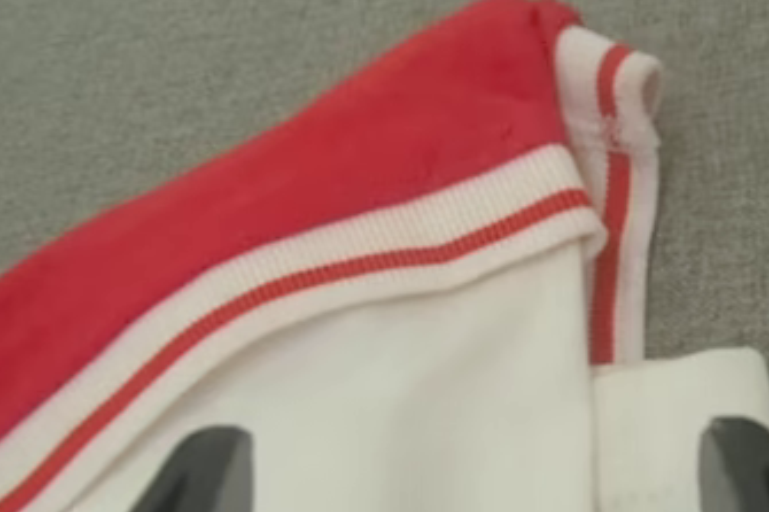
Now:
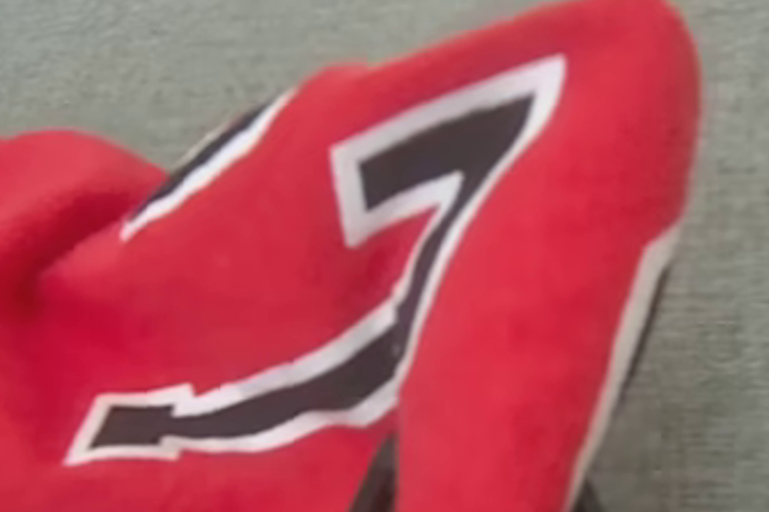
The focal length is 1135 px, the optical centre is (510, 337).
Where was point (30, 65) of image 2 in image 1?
[29, 75]
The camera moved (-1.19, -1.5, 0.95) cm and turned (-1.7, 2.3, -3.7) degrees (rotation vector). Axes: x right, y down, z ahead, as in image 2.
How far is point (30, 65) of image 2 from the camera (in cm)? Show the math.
Match in image 1: (29, 75)
Lens distortion: small
Without the rotation = (29, 75) rotated by (1.7, -2.3, 3.7) degrees = (-10, 1)
Parallax in y = 1 - 65 = -64 px
Pixels from centre = 1 - 337 = -336 px
Depth = (focal length · move down - pixels from centre · move ahead) / parallax = (1135 · (-1.5) - (-336) · 0.95) / (-64) = (-1702.5 - (-319.2)) / (-64) = -1383.3 / (-64) = 21.6 cm
